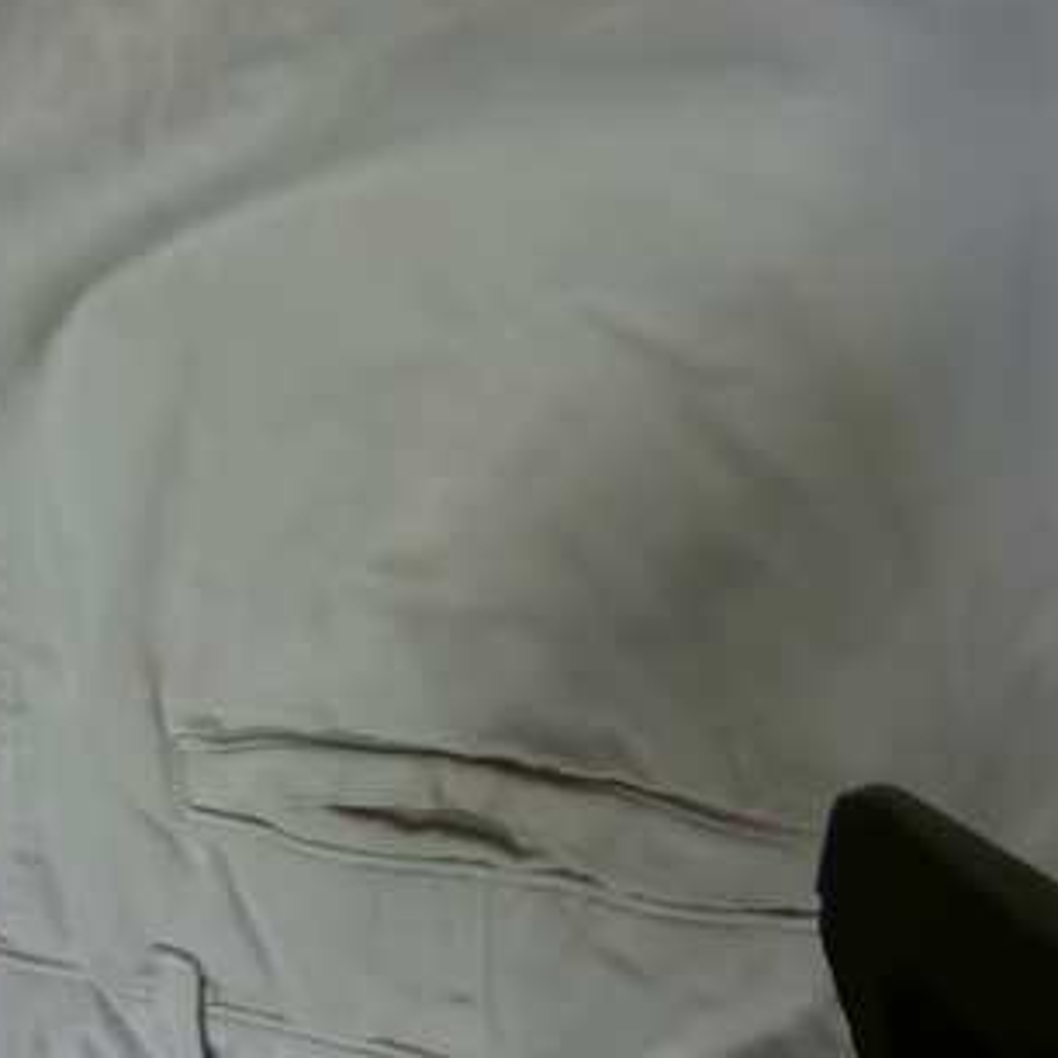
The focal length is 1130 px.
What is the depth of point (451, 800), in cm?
26.6
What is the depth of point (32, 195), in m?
0.28
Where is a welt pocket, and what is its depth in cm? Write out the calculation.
Location: (388, 803)
Opposite edges: (486, 872), (504, 763)
Size in the image = sqrt((504 - 486)^2 + (872 - 763)^2) = 110 px
Real size: about 2.7 cm
Distance = focal length * real size / size in the image = 1130 * 2.7 / 110 = 27.7 cm
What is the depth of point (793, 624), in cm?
23.9
